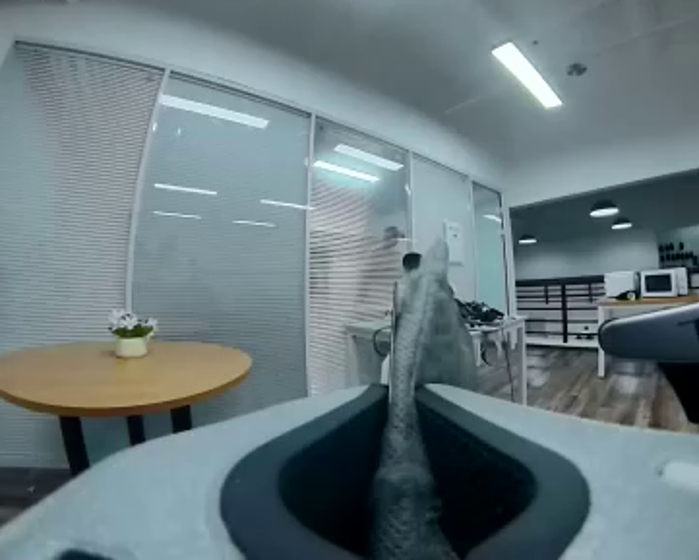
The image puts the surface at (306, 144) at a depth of 209 cm.
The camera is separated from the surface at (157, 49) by 143 cm.
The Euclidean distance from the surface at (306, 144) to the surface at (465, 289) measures 232 cm.
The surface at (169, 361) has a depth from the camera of 108 cm.
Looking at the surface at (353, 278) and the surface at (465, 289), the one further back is the surface at (465, 289).
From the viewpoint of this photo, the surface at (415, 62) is 276 cm away.
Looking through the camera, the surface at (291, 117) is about 201 cm away.
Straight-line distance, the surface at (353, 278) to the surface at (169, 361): 147 cm.
